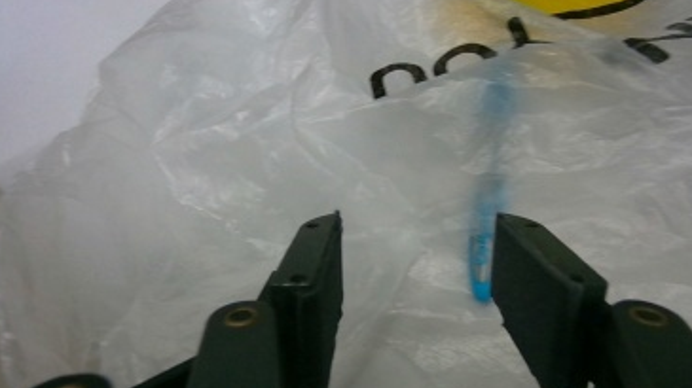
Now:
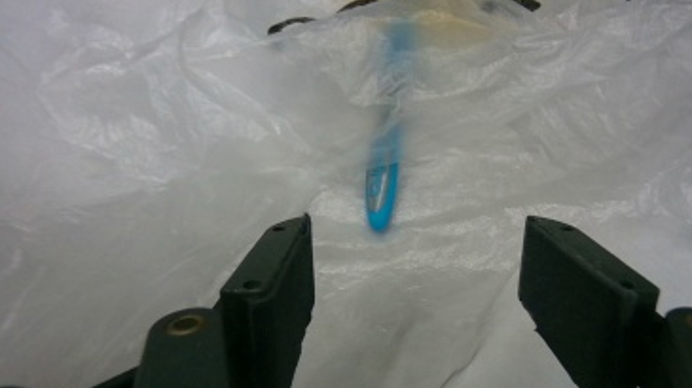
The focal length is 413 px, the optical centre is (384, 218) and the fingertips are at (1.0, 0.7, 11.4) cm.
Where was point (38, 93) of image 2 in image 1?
[153, 152]
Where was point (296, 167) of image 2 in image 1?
[399, 228]
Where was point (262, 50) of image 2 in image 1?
[373, 112]
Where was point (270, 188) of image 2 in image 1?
[373, 251]
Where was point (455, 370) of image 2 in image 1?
out of view
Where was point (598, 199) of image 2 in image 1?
out of view
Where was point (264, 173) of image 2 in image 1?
[367, 235]
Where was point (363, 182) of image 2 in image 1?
[468, 248]
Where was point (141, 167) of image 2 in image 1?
[247, 229]
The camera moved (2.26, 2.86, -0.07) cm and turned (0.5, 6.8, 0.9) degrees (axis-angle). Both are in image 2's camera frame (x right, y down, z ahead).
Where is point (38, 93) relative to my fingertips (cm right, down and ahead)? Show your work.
In image 1: (153, 152)
Lens distortion: small
With the camera's turn undone = (153, 152) rotated by (-0.5, -6.8, -0.9) degrees = (83, 155)
Parallax in y = 155 - 93 = 62 px
Pixels from centre = 155 - 218 = -63 px
Depth = (focal length × move down - pixels from centre × move ahead) / parallax = (413 × 2.86 - (-63) × (-0.07)) / 62 = (1181.18 - 4.41) / 62 = 1176.77 / 62 = 19.0 cm
Right of the camera ≈ -16.1 cm
Down from the camera ≈ -5.8 cm
Offset = (right, down, depth) - fingertips = (-16.1, -5.8, 19.0) - (1.0, 0.7, 11.4) = (-17.1, -6.5, 7.6) cm
Would the fingertips close on that exact spot? no
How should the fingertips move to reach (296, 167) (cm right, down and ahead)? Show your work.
In image 1: (399, 228)
Lens distortion: small
With the camera's turn undone = (399, 228) rotated by (-0.5, -6.8, -0.9) degrees = (350, 232)
Parallax in y = 232 - 167 = 65 px
Pixels from centre = 232 - 218 = 14 px
Depth = (focal length × move down - pixels from centre × move ahead) / parallax = (413 × 2.86 - 14 × (-0.07)) / 65 = (1181.18 - (-0.98)) / 65 = 1182.16 / 65 = 18.2 cm
Right of the camera = (x - centre x) × depth / focal length = (296 - 384) × 18.2 / 413 = -3.9 cm
Down from the camera = (y - centre y) × depth / focal length = (167 - 218) × 18.2 / 413 = -2.2 cm
Offset = (right, down, depth) - fingertips = (-3.9, -2.2, 18.2) - (1.0, 0.7, 11.4) = (-4.9, -2.9, 6.8) cm
Would the fingertips close on that exact spot? no
